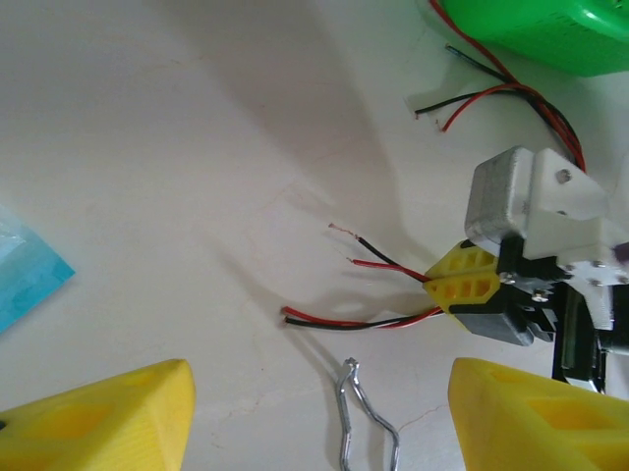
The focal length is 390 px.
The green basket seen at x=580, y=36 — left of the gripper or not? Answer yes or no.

No.

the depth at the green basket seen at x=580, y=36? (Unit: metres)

0.259 meters.

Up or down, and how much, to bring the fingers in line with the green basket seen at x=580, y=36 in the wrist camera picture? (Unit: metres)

Up by 0.081 meters.

